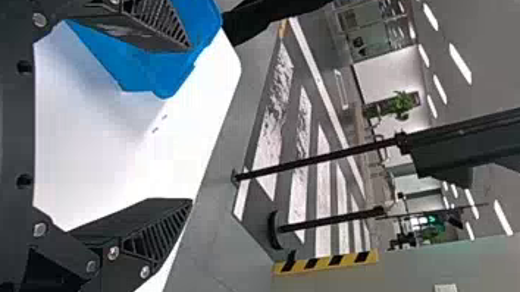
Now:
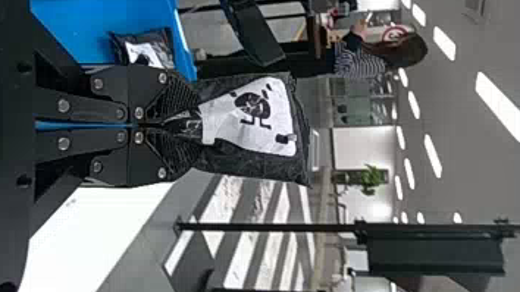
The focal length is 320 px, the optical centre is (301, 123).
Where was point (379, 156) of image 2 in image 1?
[406, 80]
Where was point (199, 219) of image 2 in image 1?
[251, 168]
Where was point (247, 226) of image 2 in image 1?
[295, 163]
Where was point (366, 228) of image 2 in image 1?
[407, 138]
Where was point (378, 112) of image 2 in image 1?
[395, 36]
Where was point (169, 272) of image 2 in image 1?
[239, 218]
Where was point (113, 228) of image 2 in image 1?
[193, 146]
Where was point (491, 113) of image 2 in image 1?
[515, 0]
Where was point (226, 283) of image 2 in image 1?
[291, 221]
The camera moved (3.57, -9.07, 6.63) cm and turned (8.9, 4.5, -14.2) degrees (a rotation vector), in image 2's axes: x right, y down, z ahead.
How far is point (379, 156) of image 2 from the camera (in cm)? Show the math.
Same point in image 1: (406, 80)
Lens distortion: small
Without the rotation = (406, 80) rotated by (-8.9, -4.5, 14.2) degrees = (380, 153)
Parallax in y = 153 − 156 = -3 px, too small to triangulate
Depth by eye ≈ 665.6 cm
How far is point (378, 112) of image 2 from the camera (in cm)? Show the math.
Same point in image 1: (395, 36)
Lens distortion: small
Without the rotation = (395, 36) rotated by (-8.9, -4.5, 14.2) degrees = (378, 110)
Parallax in y = 110 − 112 = -2 px, too small to triangulate
Depth by eye ≈ 667.7 cm
